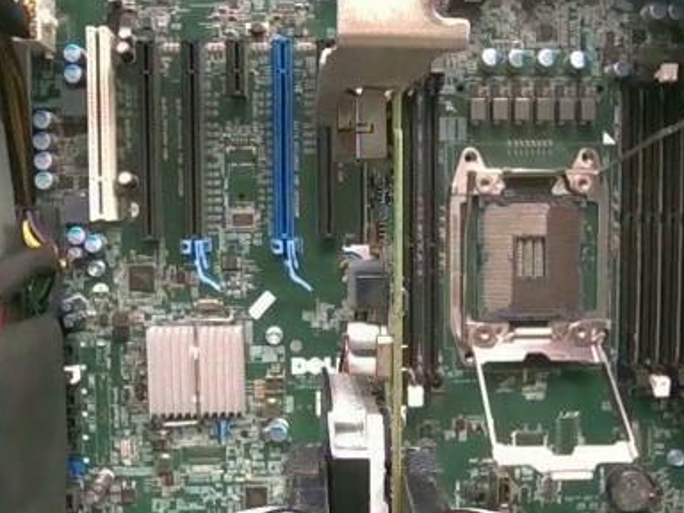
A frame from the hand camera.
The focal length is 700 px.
The distance from the camera to the spot at pixel (547, 48) is 32 centimeters.
The Euclidean distance from the spot at pixel (423, 248) to the spot at pixel (652, 216) measures 11 centimeters.
The distance from the camera to the spot at pixel (89, 287) is 32 centimeters.
The spot at pixel (20, 440) is at a depth of 25 centimeters.
Along the camera's viewing axis, the spot at pixel (423, 248) is 33 centimeters out.
Relative to the camera, the spot at pixel (652, 216) sits at a depth of 34 centimeters.
